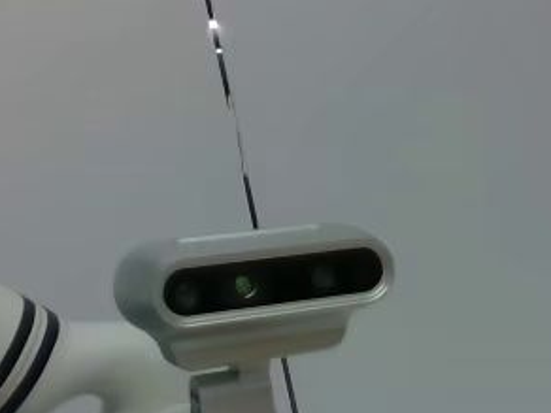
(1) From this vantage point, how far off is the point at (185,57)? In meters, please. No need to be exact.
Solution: 0.85
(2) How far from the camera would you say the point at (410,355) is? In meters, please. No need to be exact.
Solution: 0.85
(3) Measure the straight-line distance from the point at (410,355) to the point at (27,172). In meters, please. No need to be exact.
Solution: 0.31
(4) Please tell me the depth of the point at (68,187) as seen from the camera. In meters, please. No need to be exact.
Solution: 0.84
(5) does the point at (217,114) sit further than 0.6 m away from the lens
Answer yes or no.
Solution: Yes.
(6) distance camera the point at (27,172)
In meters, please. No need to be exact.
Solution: 0.84
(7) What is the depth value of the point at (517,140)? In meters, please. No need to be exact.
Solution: 0.86
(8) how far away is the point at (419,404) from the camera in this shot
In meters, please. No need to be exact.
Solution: 0.85
